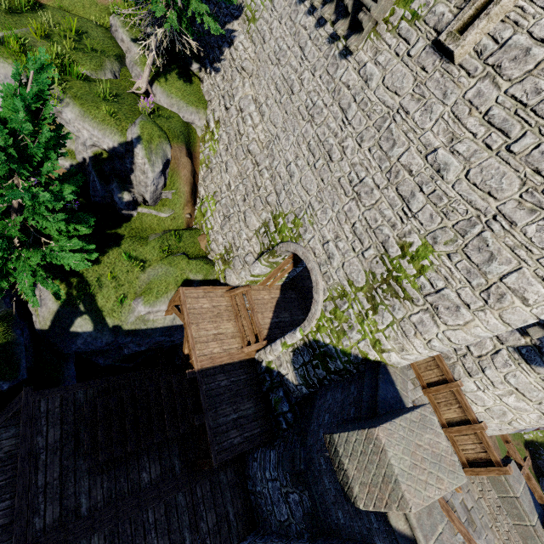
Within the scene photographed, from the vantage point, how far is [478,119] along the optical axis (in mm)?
5484

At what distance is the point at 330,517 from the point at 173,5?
16678 millimetres

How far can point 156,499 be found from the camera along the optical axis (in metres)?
8.55

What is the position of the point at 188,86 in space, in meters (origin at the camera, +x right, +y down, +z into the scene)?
(-4.10, -9.10, 13.32)

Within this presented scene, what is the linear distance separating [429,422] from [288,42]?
12660mm

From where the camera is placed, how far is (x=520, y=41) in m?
5.02

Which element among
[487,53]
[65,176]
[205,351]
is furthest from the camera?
[205,351]

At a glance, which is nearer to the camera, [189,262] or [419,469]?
[419,469]

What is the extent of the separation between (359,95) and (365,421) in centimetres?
843

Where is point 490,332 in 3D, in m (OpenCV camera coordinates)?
(4.50, 1.25, 5.59)

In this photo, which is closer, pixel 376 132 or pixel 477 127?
pixel 477 127

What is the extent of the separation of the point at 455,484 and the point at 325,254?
5906 millimetres

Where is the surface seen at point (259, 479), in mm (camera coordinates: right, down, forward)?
(-435, 7342, 9609)

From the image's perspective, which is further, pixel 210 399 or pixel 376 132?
pixel 210 399

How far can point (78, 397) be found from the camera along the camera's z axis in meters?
8.80

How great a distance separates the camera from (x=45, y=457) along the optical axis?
25.3ft

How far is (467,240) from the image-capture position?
5.60 m

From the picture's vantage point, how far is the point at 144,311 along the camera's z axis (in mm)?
11242

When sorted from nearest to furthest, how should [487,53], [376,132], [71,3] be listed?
[487,53]
[376,132]
[71,3]

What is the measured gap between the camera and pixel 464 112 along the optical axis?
568cm

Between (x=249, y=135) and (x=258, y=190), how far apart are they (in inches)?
96.5

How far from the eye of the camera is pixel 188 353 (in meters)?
10.2

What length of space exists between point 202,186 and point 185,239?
283cm
